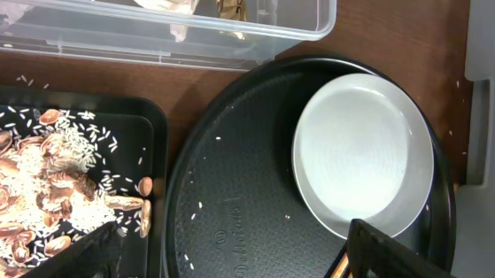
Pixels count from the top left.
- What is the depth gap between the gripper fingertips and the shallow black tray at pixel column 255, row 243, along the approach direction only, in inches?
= 5.9
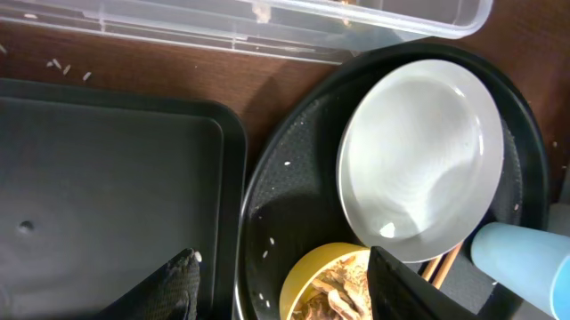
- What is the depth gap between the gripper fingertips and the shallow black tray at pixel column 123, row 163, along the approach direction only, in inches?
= 4.5
